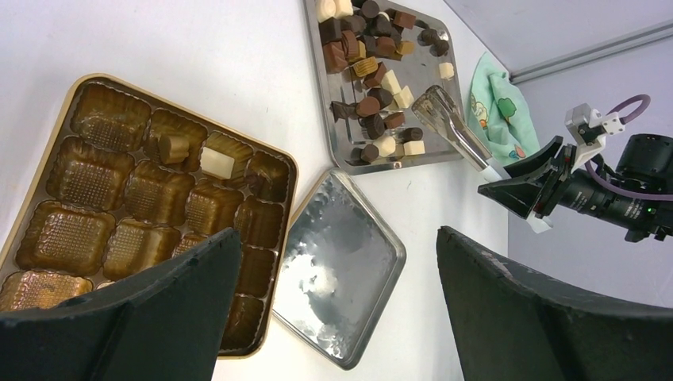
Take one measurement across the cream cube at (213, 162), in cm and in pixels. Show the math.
Actual span: about 2.8 cm
Edge pixels: (201, 158), (232, 168)
Span in pixels = sqrt((232 - 201)^2 + (168 - 158)^2) = 33 px
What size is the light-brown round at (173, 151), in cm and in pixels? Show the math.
Actual span: about 2.3 cm
Edge pixels: (173, 136), (173, 163)
Span in pixels = 163 - 136 = 27 px
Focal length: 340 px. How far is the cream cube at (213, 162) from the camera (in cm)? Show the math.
Distance = focal length * actual span / span in pixels = 340 * 2.8 / 33 = 28.8 cm
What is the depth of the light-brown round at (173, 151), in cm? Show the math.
Distance = focal length * actual span / span in pixels = 340 * 2.3 / 27 = 29.0 cm
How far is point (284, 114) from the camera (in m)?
0.391
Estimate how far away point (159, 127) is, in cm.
27.0
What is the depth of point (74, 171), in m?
0.247
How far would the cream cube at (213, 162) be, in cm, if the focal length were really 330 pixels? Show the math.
Distance = focal length * actual span / span in pixels = 330 * 2.8 / 33 = 28.0 cm
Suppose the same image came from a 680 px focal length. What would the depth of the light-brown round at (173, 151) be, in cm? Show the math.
Distance = focal length * actual span / span in pixels = 680 * 2.3 / 27 = 57.9 cm
